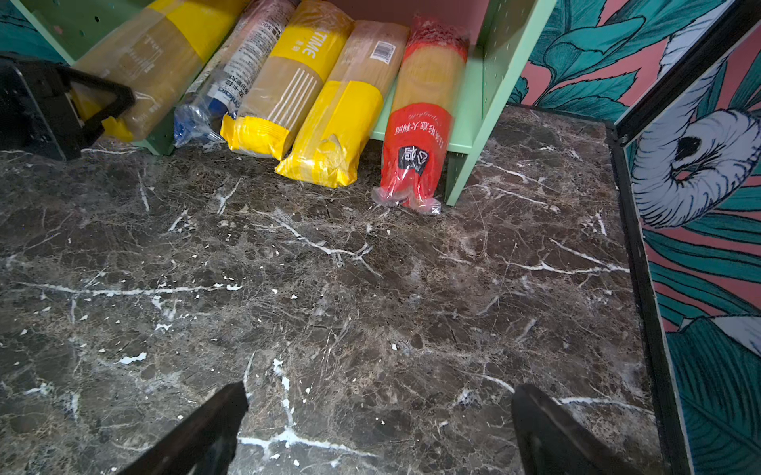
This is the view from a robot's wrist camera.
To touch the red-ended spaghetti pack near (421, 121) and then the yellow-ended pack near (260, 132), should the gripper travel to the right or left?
left
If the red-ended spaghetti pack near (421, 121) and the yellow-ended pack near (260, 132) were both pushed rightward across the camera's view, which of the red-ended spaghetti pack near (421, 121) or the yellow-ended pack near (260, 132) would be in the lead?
the red-ended spaghetti pack
